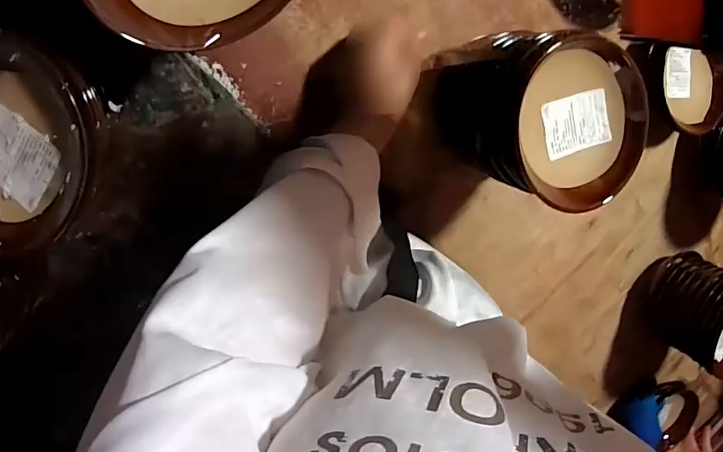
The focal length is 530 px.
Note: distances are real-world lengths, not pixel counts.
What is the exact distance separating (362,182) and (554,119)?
0.18 metres

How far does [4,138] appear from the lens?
0.29m

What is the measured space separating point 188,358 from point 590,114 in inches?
15.07

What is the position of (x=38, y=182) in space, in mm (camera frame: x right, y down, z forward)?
(-217, -27, 303)

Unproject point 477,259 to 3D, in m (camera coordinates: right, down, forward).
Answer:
(0.143, 0.042, 0.640)

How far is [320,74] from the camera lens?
0.50m

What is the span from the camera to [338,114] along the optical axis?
47.2 cm

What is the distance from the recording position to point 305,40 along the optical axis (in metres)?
0.50

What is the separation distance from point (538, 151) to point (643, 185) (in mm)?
382

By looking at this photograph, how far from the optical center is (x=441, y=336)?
271 millimetres

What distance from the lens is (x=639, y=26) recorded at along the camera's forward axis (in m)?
0.19

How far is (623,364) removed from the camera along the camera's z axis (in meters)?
0.78

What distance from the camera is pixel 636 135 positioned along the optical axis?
0.41 meters

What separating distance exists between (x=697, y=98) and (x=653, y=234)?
0.739ft

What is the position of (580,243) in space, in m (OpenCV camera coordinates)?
(0.300, 0.025, 0.676)

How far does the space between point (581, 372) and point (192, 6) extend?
76.8 centimetres

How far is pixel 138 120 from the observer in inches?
18.00
